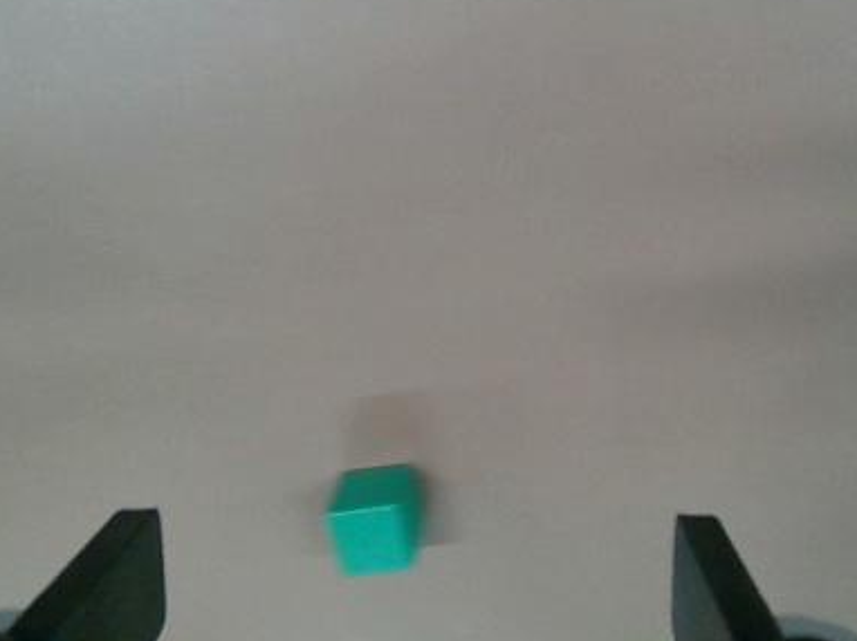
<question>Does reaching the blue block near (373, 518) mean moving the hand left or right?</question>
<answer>left</answer>
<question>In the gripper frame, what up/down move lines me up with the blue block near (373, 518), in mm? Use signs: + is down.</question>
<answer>169</answer>
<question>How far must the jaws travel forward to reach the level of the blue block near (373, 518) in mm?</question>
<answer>360</answer>
